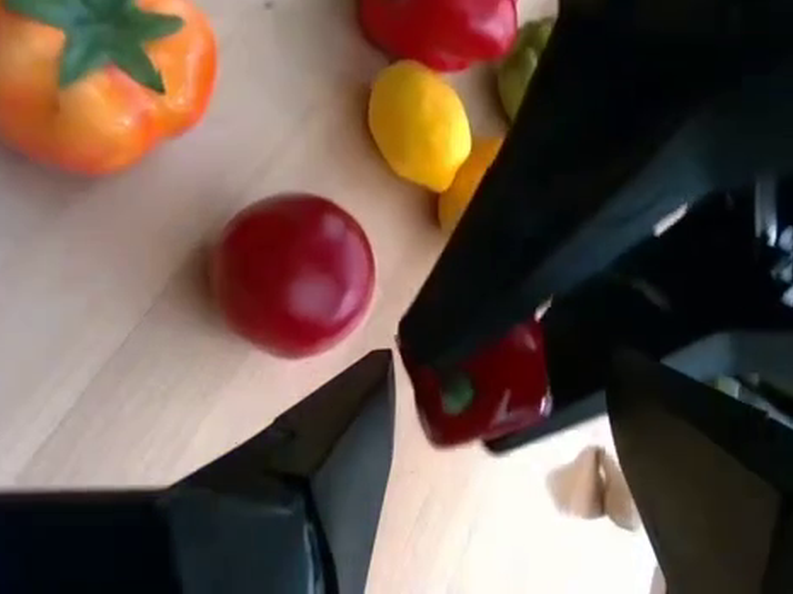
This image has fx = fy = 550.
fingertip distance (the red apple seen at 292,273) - 5.2in
